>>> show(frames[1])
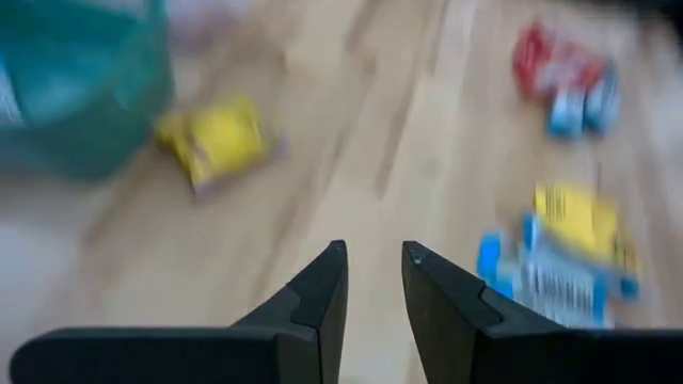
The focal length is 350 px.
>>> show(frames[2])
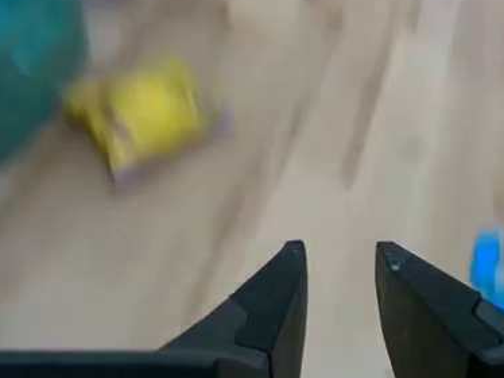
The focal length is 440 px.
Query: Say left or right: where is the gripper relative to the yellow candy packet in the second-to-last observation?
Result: Right
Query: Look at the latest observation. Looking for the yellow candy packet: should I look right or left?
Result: Left
